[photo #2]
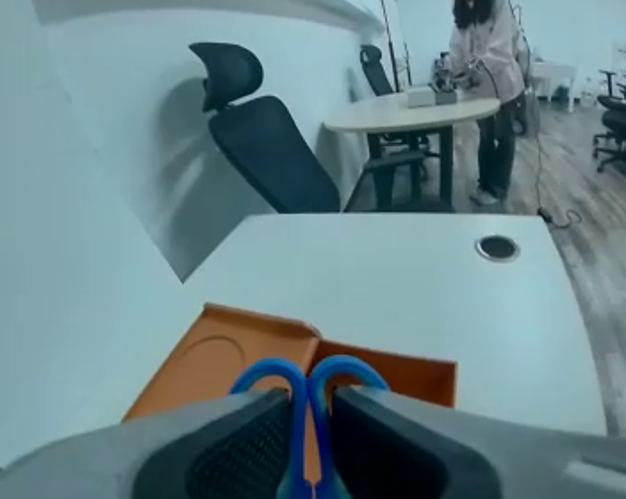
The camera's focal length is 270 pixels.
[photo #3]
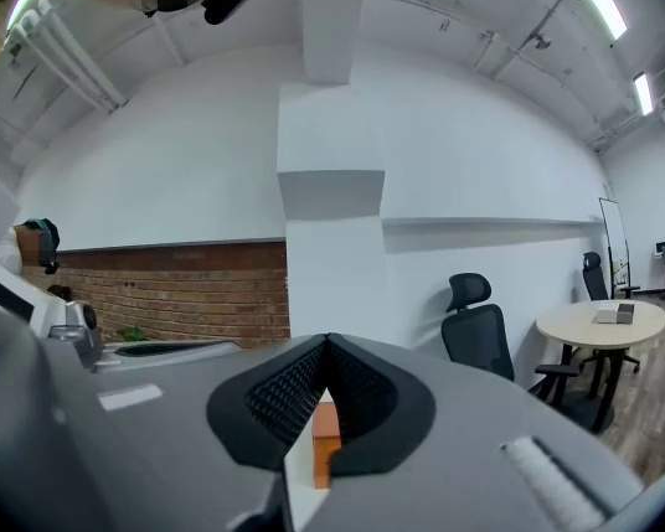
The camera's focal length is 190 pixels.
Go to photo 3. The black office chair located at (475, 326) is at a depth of 83.2 cm.
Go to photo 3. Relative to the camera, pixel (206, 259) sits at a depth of 90.7 cm.
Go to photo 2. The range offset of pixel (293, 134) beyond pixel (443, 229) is 50.0 cm.
